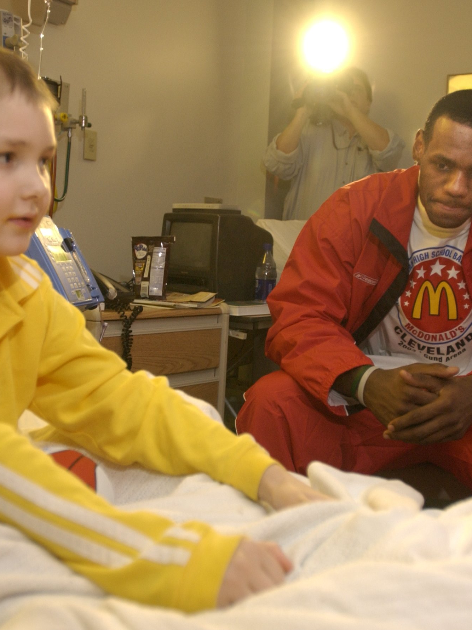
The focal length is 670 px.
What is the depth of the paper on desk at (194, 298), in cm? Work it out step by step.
Edges: (166, 299), (214, 296)
True size ≈ 17.3 cm
Apparent size = √((214 - 166)² + (299 - 296)²) = 48 px
Distance = focal length × true size / apparent size = 670 × 17.3 / 48 = 241.5 cm
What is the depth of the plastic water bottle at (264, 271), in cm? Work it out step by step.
Edges: (265, 243), (265, 299)
True size ≈ 23.3 cm
Apparent size = 299 - 243 = 56 px
Distance = focal length × true size / apparent size = 670 × 23.3 / 56 = 278.8 cm
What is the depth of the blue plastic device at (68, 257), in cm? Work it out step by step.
Edges: (38, 226), (103, 303)
True size ≈ 28.4 cm
Apparent size = √((103 - 38)² + (303 - 226)²) = 101 px
Distance = focal length × true size / apparent size = 670 × 28.4 / 101 = 188.4 cm
